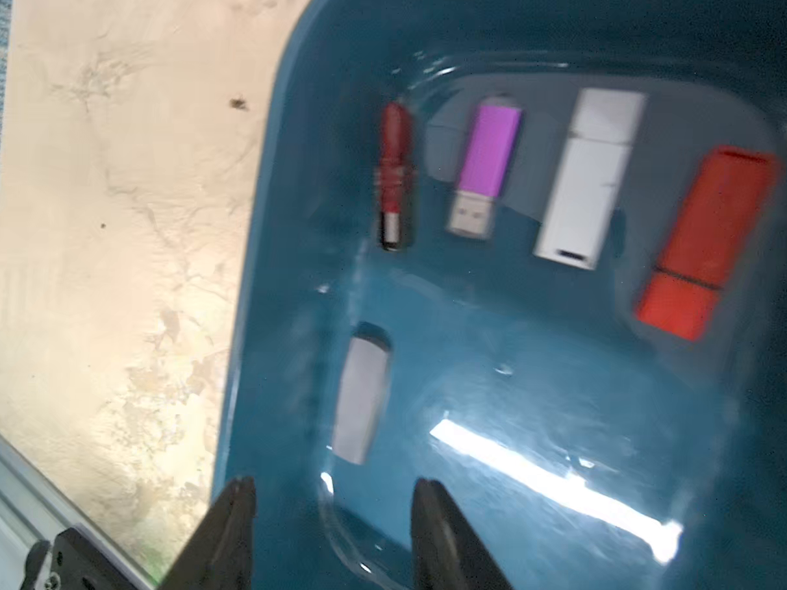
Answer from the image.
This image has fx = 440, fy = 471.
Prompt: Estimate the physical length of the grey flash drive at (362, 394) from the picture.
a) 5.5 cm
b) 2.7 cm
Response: a

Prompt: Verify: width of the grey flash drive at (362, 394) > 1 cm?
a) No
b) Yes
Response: b

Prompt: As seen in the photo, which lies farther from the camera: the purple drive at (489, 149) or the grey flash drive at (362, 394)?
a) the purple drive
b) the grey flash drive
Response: b

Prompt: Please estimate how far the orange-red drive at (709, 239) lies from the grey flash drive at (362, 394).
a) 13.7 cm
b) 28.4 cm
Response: a

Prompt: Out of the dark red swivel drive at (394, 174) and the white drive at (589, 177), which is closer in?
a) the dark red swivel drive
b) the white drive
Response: b

